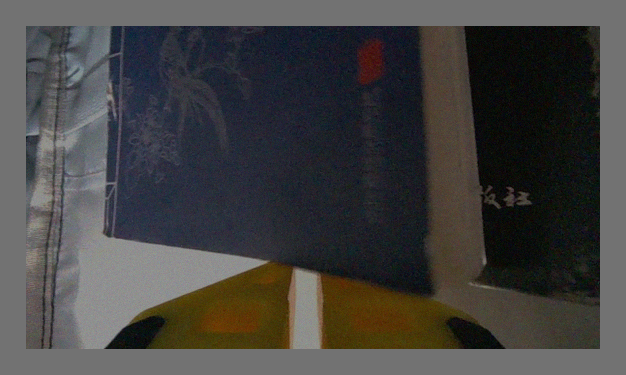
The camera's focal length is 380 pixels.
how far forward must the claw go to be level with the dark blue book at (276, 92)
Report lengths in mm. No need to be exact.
26
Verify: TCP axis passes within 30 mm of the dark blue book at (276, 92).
no
